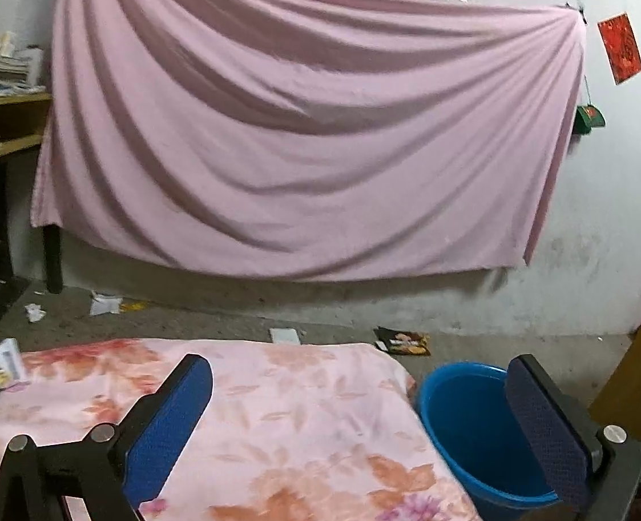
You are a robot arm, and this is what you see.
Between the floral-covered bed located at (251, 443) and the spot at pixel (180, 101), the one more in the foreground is the floral-covered bed located at (251, 443).
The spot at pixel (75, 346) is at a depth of 0.308 meters.
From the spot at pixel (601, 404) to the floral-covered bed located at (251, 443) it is 1.021 meters.
